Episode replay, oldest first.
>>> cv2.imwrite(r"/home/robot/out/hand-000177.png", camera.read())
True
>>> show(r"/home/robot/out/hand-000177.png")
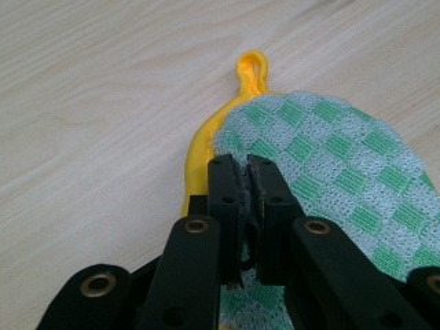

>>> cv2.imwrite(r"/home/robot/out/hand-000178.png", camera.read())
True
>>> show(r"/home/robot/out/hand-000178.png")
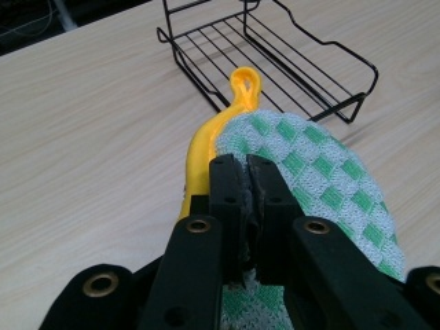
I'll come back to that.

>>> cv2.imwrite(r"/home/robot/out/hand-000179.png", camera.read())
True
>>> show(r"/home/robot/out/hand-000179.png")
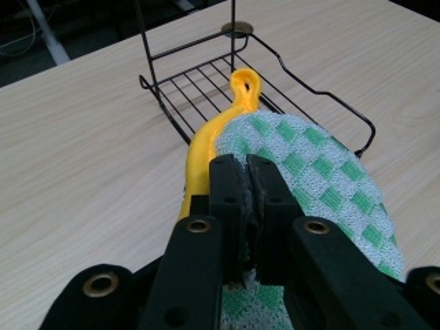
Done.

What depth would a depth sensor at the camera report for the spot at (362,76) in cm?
38.4 cm

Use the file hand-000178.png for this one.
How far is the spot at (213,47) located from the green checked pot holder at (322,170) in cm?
30.0 cm

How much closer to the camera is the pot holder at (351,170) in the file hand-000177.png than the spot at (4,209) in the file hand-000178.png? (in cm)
15.5 cm

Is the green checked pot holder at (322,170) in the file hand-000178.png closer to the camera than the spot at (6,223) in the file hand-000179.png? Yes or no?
yes

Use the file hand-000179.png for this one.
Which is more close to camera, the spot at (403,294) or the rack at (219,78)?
the spot at (403,294)

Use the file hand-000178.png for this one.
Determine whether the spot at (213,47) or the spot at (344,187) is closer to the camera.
the spot at (344,187)

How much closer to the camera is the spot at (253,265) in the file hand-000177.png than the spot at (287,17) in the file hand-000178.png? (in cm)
34.0 cm

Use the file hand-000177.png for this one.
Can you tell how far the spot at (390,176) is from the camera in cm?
11.5 cm

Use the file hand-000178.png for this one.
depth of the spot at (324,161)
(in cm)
15.1 cm

